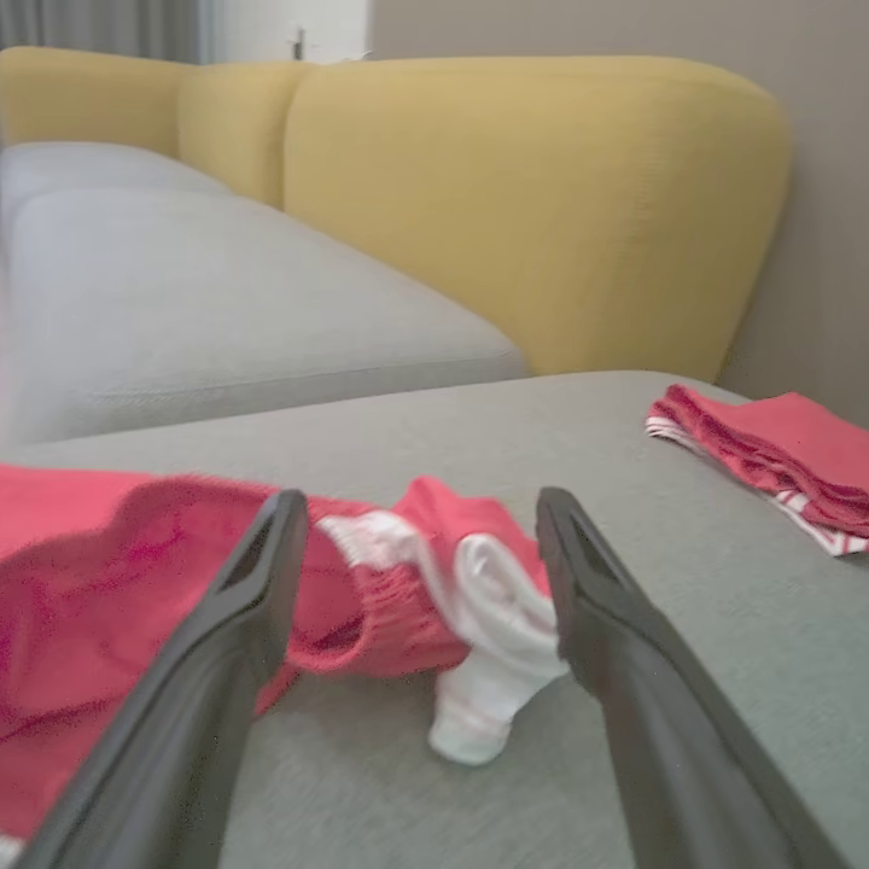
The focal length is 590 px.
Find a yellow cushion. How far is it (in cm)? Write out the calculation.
Pixel: (559, 182)
Edges: (529, 362), (540, 58)
Size in the image = √((540 − 529)² + (362 − 58)²) = 304 px
Physical size ≈ 40.4 cm
Depth = focal length × physical size / size in the image = 590 × 40.4 / 304 = 78.4 cm
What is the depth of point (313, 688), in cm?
21.3
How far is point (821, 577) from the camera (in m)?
0.320
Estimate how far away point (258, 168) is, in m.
1.583
